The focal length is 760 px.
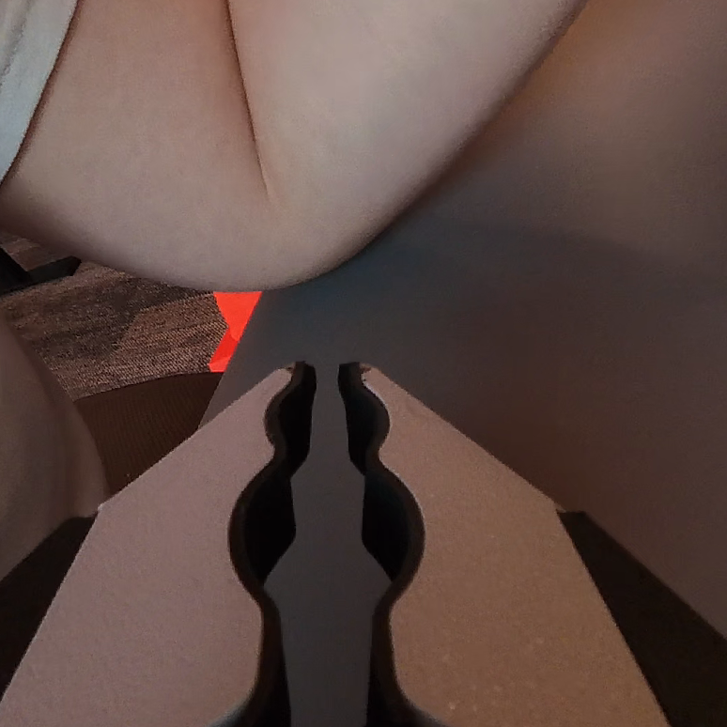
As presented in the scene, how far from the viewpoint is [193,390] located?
0.443 m

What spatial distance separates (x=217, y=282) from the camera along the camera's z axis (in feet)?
0.861

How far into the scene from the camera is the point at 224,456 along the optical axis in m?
0.105

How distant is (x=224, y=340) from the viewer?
158.6cm

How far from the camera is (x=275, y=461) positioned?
10.4cm

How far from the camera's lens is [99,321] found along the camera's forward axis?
204.3cm

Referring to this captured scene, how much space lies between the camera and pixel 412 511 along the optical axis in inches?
3.74

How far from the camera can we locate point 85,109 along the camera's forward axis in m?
0.221

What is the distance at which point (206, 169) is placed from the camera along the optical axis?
238 millimetres
